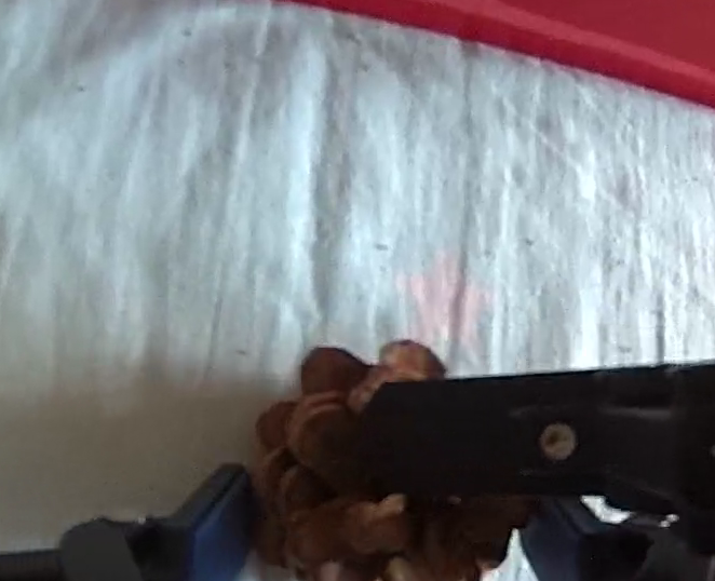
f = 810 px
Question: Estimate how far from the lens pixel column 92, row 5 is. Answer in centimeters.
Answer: 18.6

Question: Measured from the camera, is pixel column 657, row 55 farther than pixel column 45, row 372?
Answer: Yes.

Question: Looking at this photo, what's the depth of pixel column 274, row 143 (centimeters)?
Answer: 18.5

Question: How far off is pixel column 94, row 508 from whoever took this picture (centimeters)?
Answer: 15.5

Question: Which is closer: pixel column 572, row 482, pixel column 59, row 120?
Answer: pixel column 572, row 482

